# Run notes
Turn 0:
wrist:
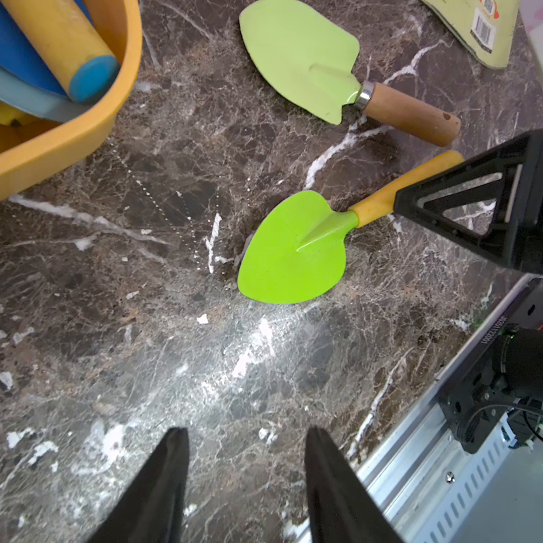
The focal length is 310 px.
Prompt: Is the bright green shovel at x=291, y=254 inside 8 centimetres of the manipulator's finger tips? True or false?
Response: false

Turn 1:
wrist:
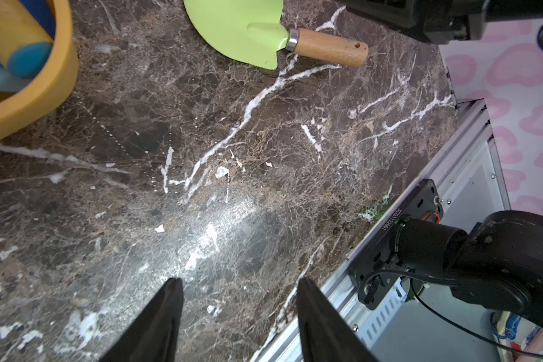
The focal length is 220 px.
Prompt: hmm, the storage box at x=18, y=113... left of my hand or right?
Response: left

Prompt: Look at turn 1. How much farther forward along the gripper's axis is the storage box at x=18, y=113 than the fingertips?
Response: 4 centimetres

